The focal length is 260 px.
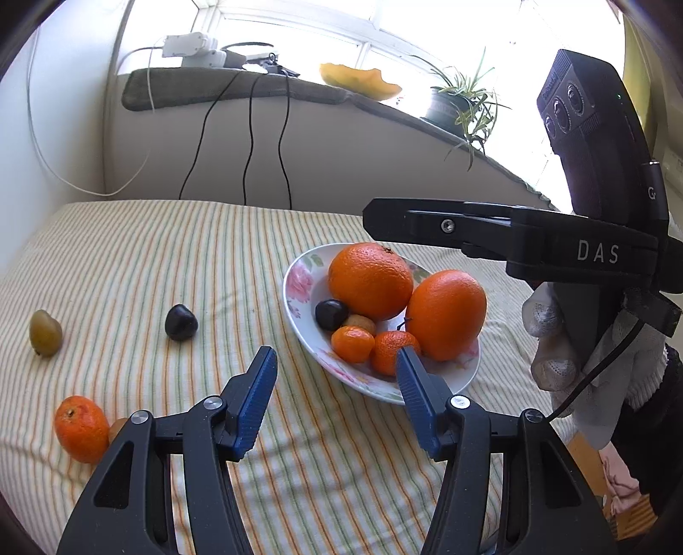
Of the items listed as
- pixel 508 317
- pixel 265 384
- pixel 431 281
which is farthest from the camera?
pixel 508 317

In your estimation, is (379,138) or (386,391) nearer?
(386,391)

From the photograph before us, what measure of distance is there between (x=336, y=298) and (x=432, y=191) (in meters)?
0.506

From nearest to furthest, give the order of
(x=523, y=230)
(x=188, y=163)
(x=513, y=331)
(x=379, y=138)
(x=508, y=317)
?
(x=523, y=230) → (x=513, y=331) → (x=508, y=317) → (x=188, y=163) → (x=379, y=138)

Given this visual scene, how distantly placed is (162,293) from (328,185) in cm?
41.1

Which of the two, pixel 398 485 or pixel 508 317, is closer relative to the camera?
pixel 398 485

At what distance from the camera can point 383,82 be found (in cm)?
39.0

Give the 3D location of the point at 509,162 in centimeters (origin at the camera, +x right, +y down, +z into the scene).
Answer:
(129.8, -90.7, 149.3)

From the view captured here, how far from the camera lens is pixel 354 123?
0.437 m

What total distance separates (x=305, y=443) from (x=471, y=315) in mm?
146

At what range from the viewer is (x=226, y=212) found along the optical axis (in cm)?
30.5

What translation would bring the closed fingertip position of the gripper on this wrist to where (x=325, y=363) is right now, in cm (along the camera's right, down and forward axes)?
(-0.6, 1.2, 1.9)

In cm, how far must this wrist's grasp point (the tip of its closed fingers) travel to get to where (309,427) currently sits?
5.9

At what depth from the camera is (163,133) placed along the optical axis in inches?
13.01

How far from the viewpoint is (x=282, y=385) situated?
0.164m

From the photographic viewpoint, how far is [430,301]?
18.4cm

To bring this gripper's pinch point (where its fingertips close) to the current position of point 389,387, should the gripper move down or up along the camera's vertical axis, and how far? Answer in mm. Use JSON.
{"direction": "down", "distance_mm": 33}

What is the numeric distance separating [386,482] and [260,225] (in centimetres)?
29.4

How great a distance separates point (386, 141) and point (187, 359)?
0.517m

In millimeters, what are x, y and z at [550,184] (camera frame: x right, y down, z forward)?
(1793, -833, 1530)

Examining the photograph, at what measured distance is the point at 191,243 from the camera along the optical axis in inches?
9.54

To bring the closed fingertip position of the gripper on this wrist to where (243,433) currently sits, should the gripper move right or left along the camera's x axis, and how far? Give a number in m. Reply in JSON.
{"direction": "left", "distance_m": 0.029}

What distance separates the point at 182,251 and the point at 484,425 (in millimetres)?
272

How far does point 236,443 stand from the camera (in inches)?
2.49

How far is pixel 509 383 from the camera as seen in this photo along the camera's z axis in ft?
0.719

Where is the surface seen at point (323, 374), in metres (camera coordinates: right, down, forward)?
(-0.009, 0.065, 0.180)

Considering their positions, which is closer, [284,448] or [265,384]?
[265,384]
